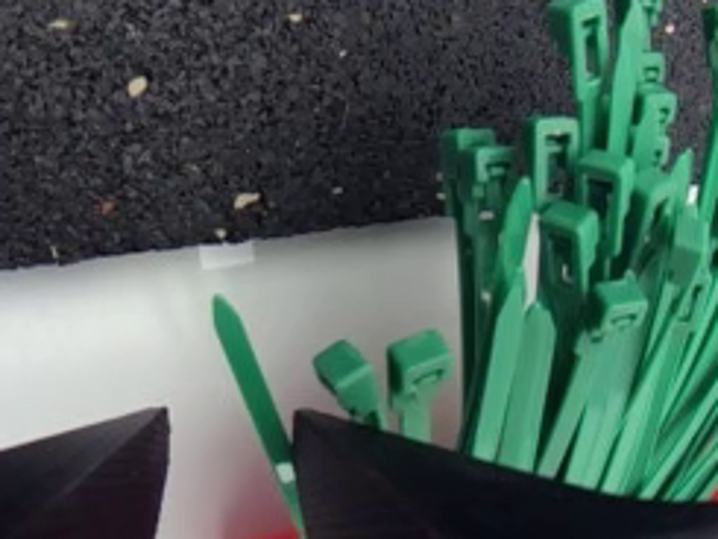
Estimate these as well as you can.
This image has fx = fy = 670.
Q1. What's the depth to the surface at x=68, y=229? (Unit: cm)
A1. 14.3

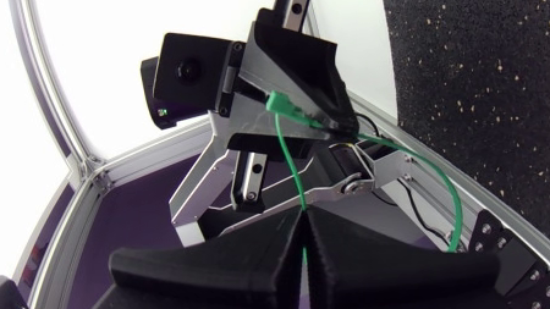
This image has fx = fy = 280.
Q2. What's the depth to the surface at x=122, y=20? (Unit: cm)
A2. 58.9

